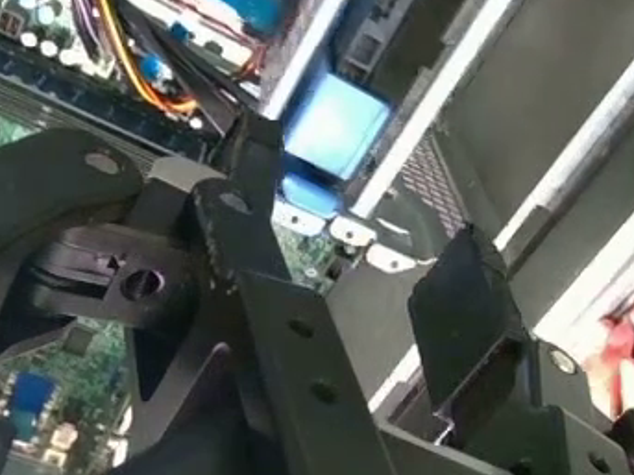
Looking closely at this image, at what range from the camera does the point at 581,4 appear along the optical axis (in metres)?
0.279

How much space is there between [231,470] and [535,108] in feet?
0.776

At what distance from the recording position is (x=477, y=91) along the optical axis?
0.348 metres

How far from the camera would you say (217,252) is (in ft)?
0.319

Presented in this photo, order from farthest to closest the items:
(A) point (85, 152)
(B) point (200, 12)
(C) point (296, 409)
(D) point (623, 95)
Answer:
1. (B) point (200, 12)
2. (D) point (623, 95)
3. (A) point (85, 152)
4. (C) point (296, 409)

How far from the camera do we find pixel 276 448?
70mm

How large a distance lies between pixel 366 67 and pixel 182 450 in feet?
0.513

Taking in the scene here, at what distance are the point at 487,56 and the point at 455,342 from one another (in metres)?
0.255

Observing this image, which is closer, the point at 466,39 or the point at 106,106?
the point at 466,39

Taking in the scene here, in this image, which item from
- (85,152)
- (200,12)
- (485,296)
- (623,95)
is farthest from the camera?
(200,12)

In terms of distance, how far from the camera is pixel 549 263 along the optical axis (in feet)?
0.724

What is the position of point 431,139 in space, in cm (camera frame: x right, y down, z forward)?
(5.5, -4.7, 35.2)

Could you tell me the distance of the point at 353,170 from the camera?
223 millimetres

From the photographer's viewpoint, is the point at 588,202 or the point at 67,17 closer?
the point at 588,202

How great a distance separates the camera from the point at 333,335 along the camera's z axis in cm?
8.8

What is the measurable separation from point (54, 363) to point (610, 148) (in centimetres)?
34.5

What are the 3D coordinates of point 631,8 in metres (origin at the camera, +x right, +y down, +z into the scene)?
(0.101, -0.074, 0.236)

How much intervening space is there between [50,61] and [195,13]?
87mm

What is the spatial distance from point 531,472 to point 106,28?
0.244 metres

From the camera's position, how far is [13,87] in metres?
0.339

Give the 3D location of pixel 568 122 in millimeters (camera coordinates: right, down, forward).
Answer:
(84, -38, 247)

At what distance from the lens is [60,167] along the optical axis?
9.8cm
